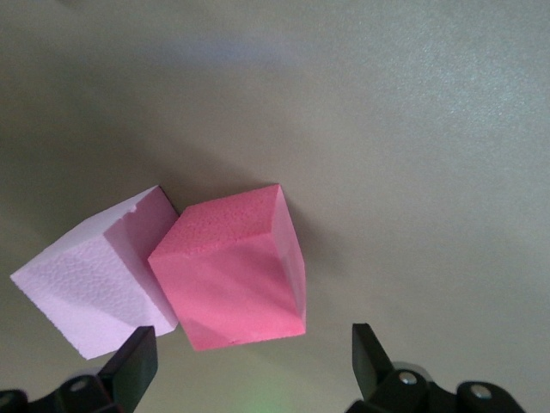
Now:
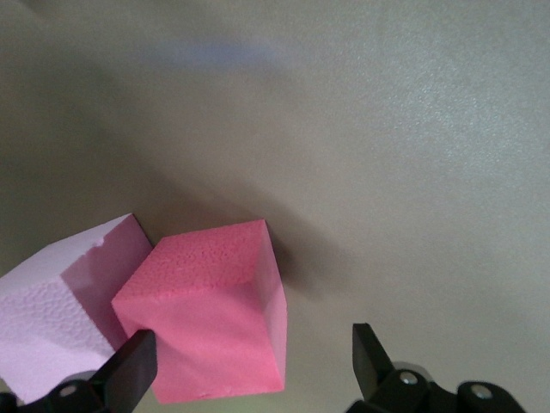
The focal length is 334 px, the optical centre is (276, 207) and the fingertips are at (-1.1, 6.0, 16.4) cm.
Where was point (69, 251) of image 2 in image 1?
[107, 218]
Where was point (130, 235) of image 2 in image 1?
[158, 204]
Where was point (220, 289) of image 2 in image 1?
[243, 242]
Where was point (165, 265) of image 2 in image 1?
[192, 228]
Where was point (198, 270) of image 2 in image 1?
[222, 229]
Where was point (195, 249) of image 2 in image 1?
[217, 213]
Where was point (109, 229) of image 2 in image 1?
[140, 198]
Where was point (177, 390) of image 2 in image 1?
[210, 337]
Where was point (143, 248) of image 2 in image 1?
[170, 217]
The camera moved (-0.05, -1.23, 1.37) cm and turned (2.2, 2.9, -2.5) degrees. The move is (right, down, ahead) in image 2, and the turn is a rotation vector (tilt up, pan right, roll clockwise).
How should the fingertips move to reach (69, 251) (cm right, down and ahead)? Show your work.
Same point in image 1: (107, 218)
Lens distortion: small
Without the rotation = (107, 218) rotated by (-2.2, -2.9, 2.5) degrees = (84, 223)
Shift in y = 223 - 251 = -28 px
Pixels from centre = 223 - 207 = 16 px
Depth = (focal length × move down - pixels from centre × move ahead) / shift = (334 × (-1.23) - 16 × 1.37) / (-28) = (-410.82 - 21.92) / (-28) = -432.74 / (-28) = 15.5 cm
Right of the camera ≈ -9.8 cm
Down from the camera ≈ 2.1 cm
From the fingertips = (right, down, depth) - fingertips = (-9.8, 2.1, 15.5) - (-1.1, 6.0, 16.4) = (-8.7, -3.9, -0.9) cm
Would closing now pinch that exact spot? no
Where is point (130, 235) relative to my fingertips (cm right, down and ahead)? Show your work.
Same point in image 1: (158, 204)
Lens distortion: small
Without the rotation = (158, 204) rotated by (-2.2, -2.9, 2.5) degrees = (139, 211)
Shift in y = 211 - 235 = -24 px
Pixels from centre = 211 - 207 = 4 px
Depth = (focal length × move down - pixels from centre × move ahead) / shift = (334 × (-1.23) - 4 × 1.37) / (-24) = (-410.82 - 5.48) / (-24) = -416.3 / (-24) = 17.3 cm
Right of the camera = (x - centre x) × depth / focal length = (130 - 276) × 17.3 / 334 = -7.6 cm
Down from the camera = (y - centre y) × depth / focal length = (235 - 207) × 17.3 / 334 = 1.5 cm
From the fingertips = (right, down, depth) - fingertips = (-7.6, 1.5, 17.3) - (-1.1, 6.0, 16.4) = (-6.5, -4.5, 0.9) cm
Would closing now pinch that exact spot? no
